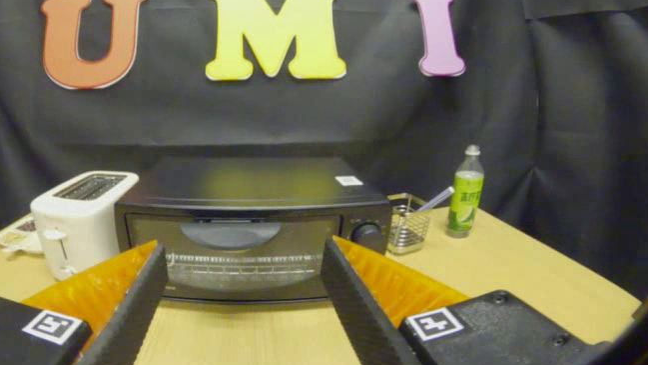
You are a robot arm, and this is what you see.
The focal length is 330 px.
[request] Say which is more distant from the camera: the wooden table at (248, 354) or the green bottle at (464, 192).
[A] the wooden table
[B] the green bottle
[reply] B
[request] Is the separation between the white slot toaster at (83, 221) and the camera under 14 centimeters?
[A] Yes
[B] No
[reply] B
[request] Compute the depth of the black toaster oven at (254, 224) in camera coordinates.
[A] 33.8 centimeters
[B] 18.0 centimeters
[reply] A
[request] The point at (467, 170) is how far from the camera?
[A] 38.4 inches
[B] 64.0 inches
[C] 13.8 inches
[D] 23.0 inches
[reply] D
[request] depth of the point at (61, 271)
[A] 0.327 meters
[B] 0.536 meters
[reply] A
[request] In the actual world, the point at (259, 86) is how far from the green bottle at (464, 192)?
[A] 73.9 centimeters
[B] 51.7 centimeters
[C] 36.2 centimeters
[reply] B
